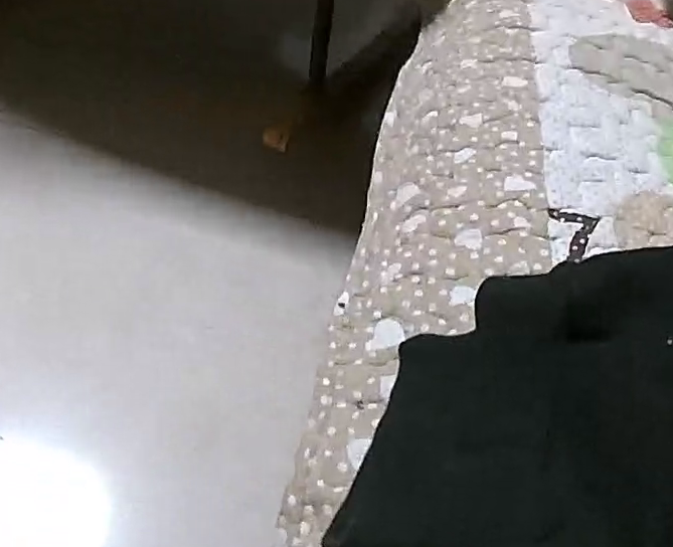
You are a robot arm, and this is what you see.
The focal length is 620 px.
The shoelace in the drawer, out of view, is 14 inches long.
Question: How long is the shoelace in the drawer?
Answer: 14 inches

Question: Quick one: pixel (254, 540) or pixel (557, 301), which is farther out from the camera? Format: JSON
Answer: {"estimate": "pixel (254, 540)"}

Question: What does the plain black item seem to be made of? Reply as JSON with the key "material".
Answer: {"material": "fabric"}

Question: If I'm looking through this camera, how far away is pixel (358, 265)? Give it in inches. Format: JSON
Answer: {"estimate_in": 12.1}

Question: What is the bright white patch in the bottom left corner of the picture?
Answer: Light reflecting off the floor

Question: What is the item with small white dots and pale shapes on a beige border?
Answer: A quilted cover

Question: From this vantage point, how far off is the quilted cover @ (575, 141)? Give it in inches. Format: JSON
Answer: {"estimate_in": 12.1}

